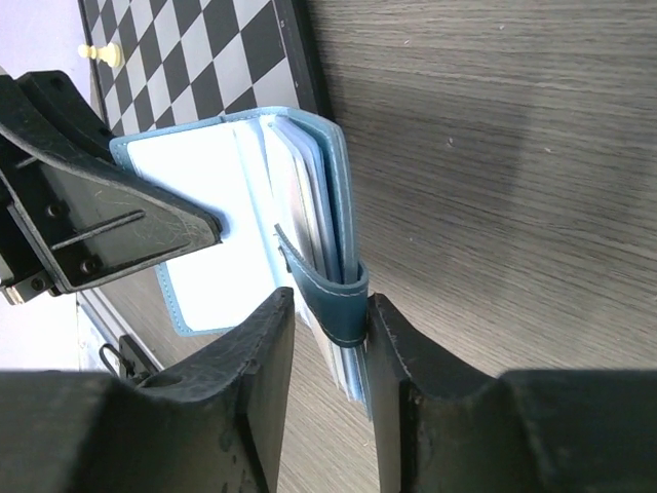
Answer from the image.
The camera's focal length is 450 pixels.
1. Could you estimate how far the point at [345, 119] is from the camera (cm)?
24.9 centimetres
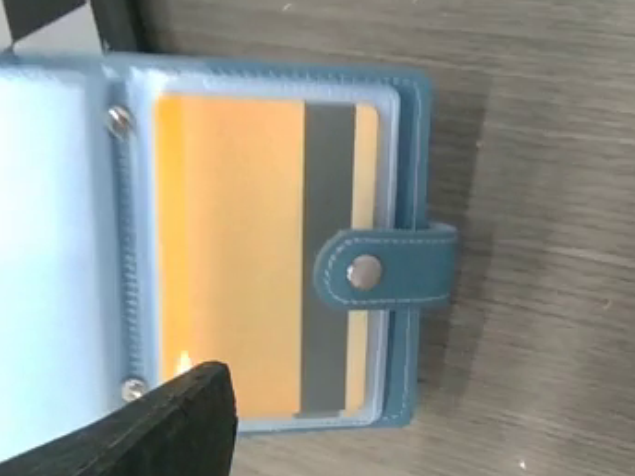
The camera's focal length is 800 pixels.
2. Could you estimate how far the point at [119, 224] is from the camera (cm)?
19.7 centimetres
